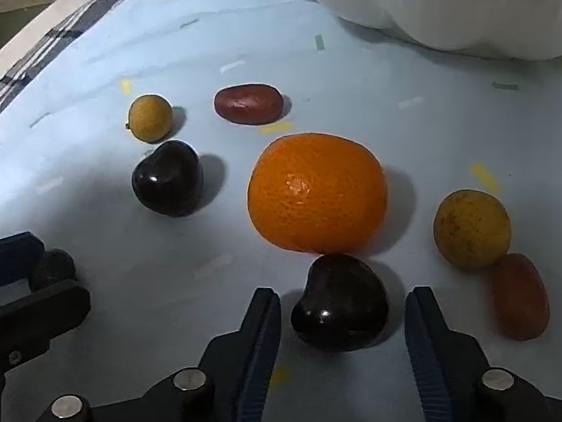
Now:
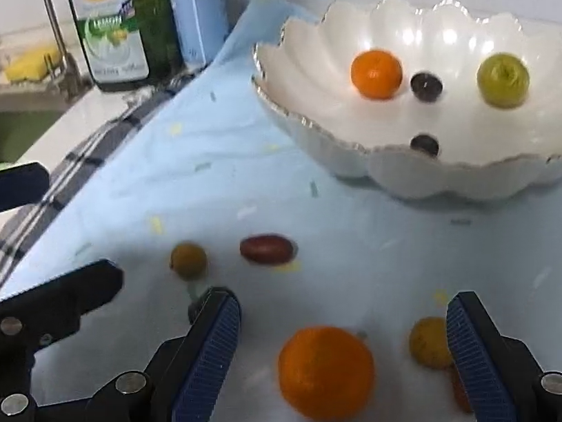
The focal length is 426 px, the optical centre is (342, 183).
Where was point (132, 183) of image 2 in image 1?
[108, 48]
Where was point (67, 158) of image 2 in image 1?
[47, 35]
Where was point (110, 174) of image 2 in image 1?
[86, 42]
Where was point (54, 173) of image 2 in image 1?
[30, 52]
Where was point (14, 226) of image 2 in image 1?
out of view
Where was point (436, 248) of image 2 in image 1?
[474, 112]
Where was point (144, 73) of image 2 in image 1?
out of view
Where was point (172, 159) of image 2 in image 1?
[157, 21]
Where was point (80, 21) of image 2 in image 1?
out of view
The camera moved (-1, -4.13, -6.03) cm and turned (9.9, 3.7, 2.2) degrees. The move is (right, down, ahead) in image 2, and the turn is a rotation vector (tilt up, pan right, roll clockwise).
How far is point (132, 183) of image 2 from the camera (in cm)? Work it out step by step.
Match in image 1: (108, 48)
Lens distortion: too large to triangulate
Depth by eye ≈ 30.2 cm
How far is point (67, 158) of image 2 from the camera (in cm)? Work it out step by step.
Match in image 1: (47, 35)
Lens distortion: too large to triangulate
Depth by eye ≈ 33.1 cm
